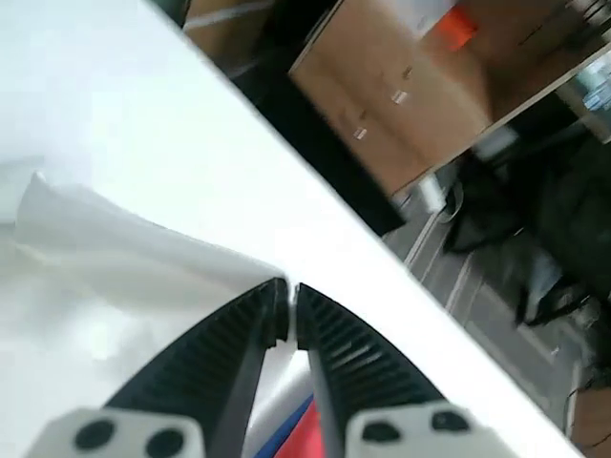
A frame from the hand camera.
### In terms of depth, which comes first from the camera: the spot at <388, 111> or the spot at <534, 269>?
The spot at <388, 111> sits closer.

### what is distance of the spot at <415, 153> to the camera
Estimated at 1.53 m.

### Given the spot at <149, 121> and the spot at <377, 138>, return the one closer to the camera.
The spot at <149, 121> is closest.

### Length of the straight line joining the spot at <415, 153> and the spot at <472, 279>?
Somewhere around 0.74 m.

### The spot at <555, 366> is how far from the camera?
Roughly 1.97 m from the viewpoint.

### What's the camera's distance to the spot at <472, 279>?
1.95 m from the camera.

